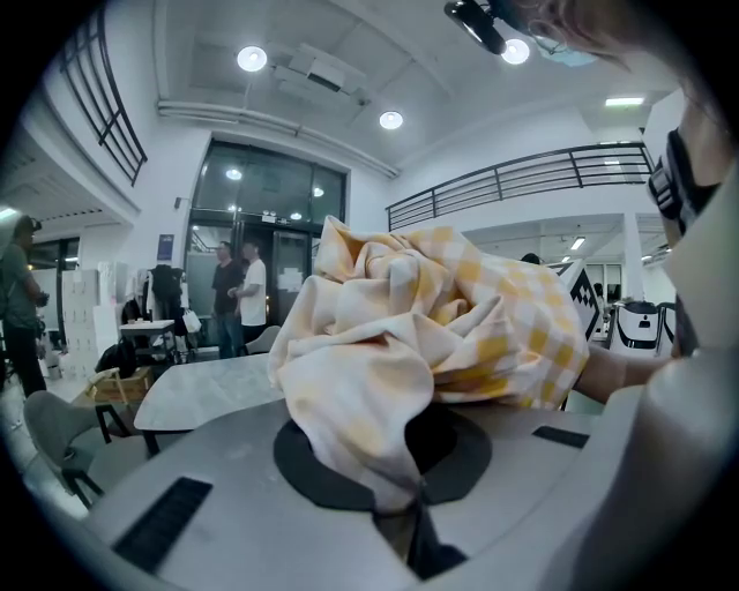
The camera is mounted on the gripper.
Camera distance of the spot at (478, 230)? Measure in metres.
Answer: 2.974
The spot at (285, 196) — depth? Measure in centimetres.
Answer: 341.8
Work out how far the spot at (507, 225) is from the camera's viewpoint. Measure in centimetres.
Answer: 255.1
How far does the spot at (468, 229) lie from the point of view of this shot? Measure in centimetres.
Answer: 308.4
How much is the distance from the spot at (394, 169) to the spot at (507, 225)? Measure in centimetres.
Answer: 351.9
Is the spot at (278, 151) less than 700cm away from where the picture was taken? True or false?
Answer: true
